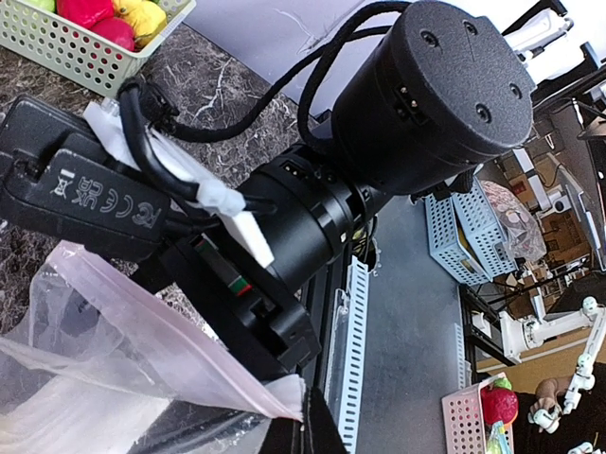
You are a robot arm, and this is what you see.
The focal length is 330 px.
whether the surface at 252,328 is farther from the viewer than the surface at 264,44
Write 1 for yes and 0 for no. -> 0
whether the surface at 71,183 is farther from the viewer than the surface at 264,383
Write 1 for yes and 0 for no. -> 0
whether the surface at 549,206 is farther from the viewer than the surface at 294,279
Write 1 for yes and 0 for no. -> 1
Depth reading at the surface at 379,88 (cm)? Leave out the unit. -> 9.2
